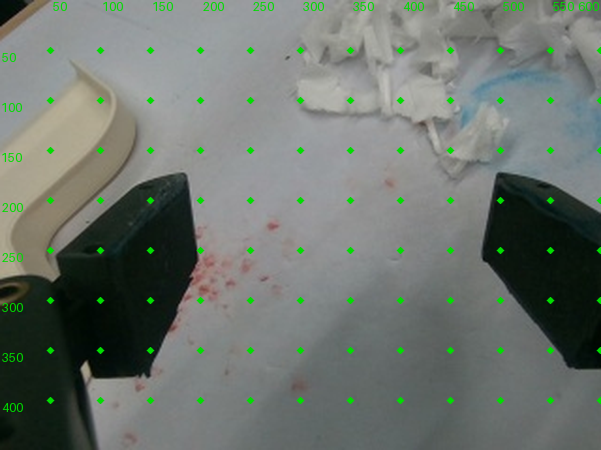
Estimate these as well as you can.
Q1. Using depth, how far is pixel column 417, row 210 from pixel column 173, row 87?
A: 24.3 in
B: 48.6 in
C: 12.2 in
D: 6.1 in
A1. D

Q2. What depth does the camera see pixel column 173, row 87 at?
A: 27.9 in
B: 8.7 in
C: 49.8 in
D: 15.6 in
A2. B

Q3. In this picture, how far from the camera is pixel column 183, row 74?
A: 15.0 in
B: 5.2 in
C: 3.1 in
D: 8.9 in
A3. D

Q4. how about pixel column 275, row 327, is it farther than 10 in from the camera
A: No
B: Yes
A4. A

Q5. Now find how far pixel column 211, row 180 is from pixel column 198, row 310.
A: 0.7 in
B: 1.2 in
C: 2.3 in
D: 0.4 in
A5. C

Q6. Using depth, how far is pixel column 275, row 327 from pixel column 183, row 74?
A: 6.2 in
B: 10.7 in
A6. A

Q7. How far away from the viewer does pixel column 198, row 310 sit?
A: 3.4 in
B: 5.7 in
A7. B

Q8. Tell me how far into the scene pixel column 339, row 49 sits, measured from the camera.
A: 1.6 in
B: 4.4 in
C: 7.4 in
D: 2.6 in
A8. C

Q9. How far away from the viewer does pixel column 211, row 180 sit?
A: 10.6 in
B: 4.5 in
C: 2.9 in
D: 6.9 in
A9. D

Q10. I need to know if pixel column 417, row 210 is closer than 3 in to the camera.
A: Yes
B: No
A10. B

